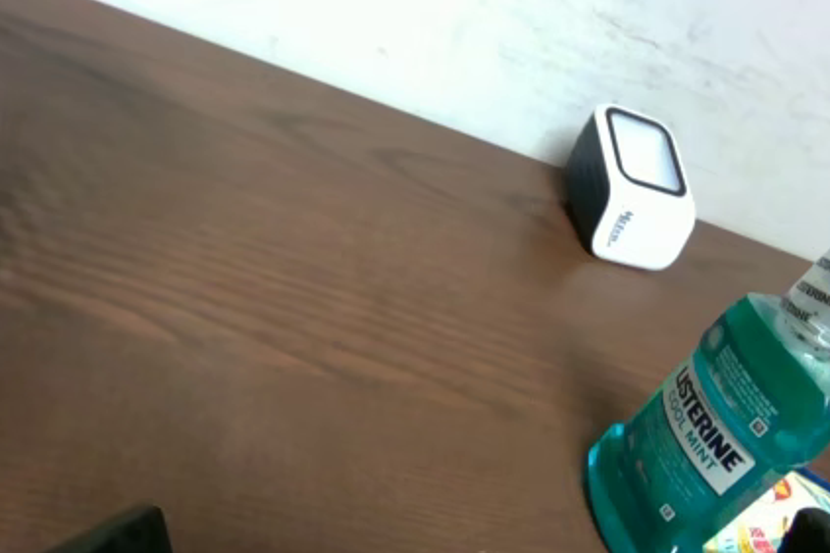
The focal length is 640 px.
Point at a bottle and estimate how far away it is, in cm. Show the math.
Pixel: (748, 408)
Edge pixels: (697, 345), (811, 459)
Apparent size = sqrt((811 - 697)^2 + (459 - 345)^2) = 161 px
Physical size ≈ 6.2 cm
Depth = focal length * physical size / apparent size = 640 * 6.2 / 161 = 24.6 cm
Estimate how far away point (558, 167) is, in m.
0.64
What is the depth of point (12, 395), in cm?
24.7
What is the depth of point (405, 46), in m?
0.55
